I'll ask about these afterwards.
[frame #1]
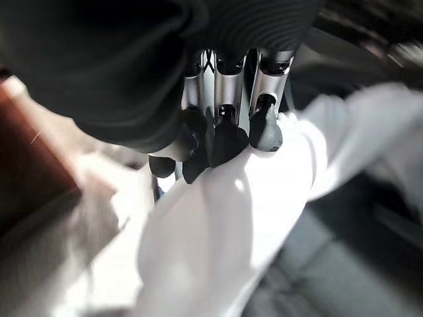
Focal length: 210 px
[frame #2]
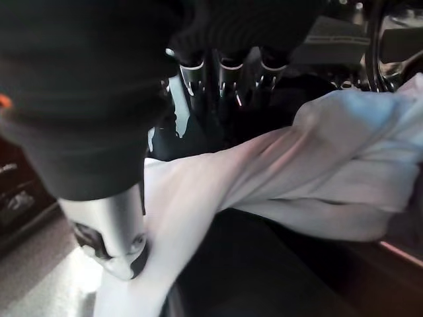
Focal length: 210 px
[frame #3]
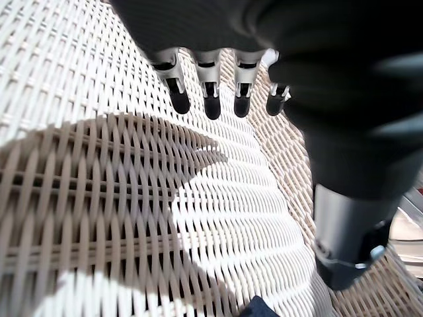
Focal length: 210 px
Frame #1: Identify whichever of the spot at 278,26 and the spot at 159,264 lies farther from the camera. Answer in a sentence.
The spot at 159,264 is the more distant one.
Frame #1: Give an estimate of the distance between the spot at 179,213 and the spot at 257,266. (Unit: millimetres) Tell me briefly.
47 mm or so.
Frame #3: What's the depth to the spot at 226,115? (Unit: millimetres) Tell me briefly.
250 mm, roughly.
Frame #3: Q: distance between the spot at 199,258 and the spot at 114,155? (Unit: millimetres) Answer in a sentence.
That's roughly 77 mm.
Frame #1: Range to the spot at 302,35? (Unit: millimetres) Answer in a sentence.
It's 68 mm away.
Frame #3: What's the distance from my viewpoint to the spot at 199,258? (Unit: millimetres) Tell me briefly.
About 121 mm from the camera.
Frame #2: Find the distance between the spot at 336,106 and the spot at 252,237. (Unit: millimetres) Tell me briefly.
Close to 92 mm.
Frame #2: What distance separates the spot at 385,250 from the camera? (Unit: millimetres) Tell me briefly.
Close to 114 mm.
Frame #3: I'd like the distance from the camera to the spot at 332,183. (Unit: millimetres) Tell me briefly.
Maybe 62 mm.
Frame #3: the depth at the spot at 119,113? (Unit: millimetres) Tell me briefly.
Maybe 138 mm.
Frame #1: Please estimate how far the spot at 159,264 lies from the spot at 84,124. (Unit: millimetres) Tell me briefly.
Looks like 77 mm.
